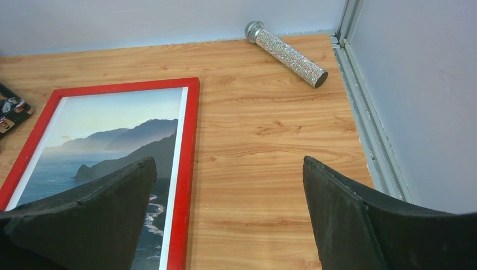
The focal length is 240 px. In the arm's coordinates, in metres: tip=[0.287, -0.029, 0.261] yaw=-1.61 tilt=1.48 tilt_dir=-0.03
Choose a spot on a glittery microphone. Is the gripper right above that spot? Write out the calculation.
Glittery microphone: pixel (312, 73)
Spot straight below the gripper: (246, 240)
Gap right in the image ≈ 0.138 m
Gap up in the image ≈ 0.300 m
Image right, in the arm's axes = (cos(yaw), sin(yaw)) = (cos(-1.61), sin(-1.61)) = (-0.039, -0.999)
Image up, in the arm's axes = (-sin(yaw), cos(yaw)) = (0.999, -0.039)
Move = gap right × image right + gap up × image up = 0.138 × (-0.039, -0.999) + 0.300 × (0.999, -0.039) = (0.294, -0.150) m
New position = tip + move = (0.287, -0.029) + (0.294, -0.150) = (0.581, -0.179) m
Length of the move = √(0.294² + (-0.150)²) = 0.330 m
Lined up (within 0.02 m)? 0.330 ≥ 0.02, so no
